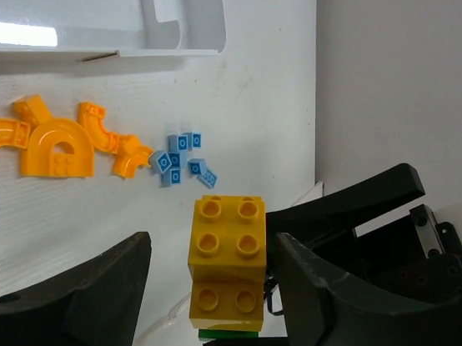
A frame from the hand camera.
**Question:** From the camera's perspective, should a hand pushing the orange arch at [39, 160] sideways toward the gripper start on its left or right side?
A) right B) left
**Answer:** B)

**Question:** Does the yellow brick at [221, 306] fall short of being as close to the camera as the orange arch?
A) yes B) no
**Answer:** B)

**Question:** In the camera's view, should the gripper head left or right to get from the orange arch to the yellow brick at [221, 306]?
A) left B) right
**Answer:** B)

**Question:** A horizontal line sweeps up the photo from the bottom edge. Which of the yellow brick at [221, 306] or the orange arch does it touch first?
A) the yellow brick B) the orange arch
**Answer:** A)

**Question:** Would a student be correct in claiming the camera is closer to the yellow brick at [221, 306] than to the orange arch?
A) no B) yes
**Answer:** B)

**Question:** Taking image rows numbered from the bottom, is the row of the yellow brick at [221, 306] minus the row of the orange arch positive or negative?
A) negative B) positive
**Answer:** A)

